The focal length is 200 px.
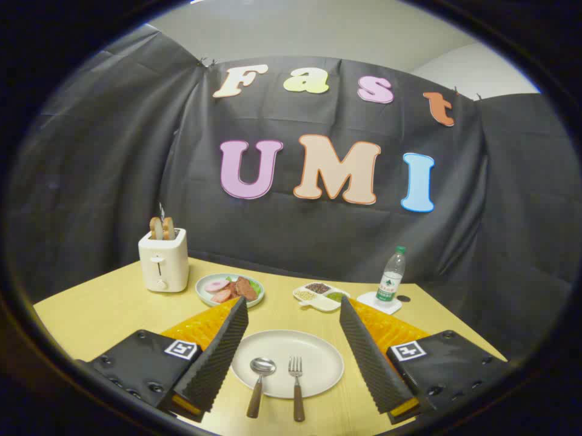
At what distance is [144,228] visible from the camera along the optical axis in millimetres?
792

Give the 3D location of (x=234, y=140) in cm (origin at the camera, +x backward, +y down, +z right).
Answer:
(-85.8, -42.3, -27.3)

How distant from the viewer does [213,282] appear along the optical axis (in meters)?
0.554

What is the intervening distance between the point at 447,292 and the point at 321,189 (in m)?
0.981

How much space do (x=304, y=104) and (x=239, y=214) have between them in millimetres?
686

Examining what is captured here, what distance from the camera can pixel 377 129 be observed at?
80.3cm

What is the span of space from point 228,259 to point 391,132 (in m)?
1.072

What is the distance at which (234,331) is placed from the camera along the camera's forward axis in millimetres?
101

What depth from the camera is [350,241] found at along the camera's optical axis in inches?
34.45

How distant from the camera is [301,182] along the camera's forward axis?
2.830ft

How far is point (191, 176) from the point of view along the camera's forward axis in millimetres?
876

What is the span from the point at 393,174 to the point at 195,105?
1085 mm

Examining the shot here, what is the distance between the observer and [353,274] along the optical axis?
2.903 feet

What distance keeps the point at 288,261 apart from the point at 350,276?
0.311 metres

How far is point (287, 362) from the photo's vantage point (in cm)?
27.6

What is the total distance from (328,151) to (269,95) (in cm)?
46.0

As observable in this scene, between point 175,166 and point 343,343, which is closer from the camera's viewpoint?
point 343,343

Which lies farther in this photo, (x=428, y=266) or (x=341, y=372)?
(x=428, y=266)

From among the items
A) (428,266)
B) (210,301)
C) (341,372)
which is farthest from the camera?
(428,266)

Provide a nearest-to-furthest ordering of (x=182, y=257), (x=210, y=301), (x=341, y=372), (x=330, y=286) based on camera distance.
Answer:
(x=341, y=372) → (x=210, y=301) → (x=182, y=257) → (x=330, y=286)

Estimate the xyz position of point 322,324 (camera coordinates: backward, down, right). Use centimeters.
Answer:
(-44.4, 31.7, 8.0)

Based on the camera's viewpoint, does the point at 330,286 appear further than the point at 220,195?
No

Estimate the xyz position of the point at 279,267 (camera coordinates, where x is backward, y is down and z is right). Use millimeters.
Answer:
(-913, 267, -55)
